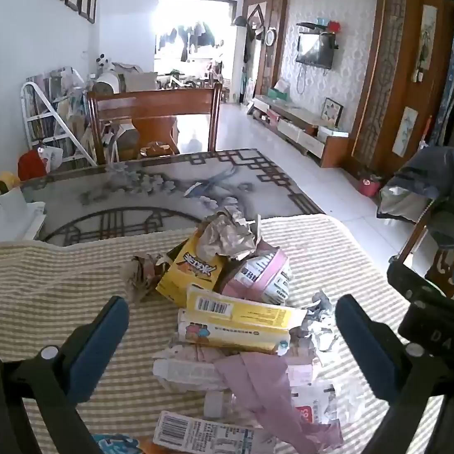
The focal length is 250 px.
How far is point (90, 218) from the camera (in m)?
0.462
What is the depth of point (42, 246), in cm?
35.7
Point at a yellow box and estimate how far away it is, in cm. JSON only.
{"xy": [187, 271], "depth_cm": 28.2}
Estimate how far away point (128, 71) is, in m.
2.691
